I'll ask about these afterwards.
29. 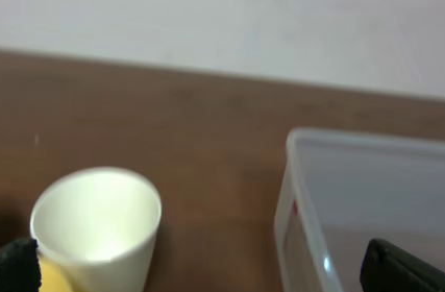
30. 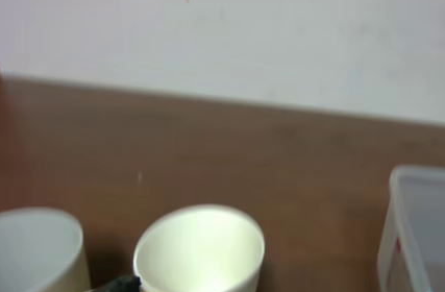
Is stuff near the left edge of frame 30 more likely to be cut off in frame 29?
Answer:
yes
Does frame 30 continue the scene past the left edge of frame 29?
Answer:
yes
